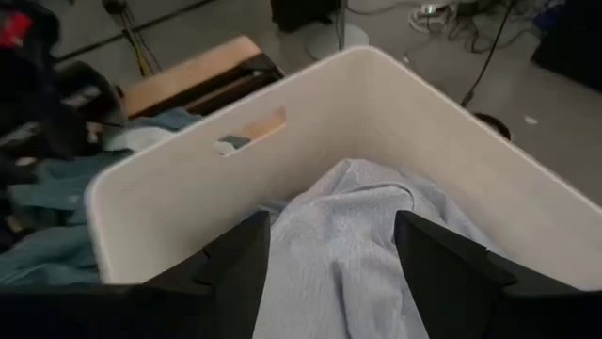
Query: Between the point at (353, 55) and the point at (577, 114), what's closest to the camera?
Result: The point at (353, 55) is closer to the camera.
Query: Work out how far the bin at (188, 188) is from the point at (577, 114). Roughly is fine.
Result: I'd say 185 centimeters.
Query: what is distance of the bin at (188, 188) to the camera
Roughly is fine.
Result: Roughly 31 centimeters.
Query: In the actual world, the point at (492, 46) is how far from the point at (430, 264)? Roughly is fine.
Result: Close to 210 centimeters.
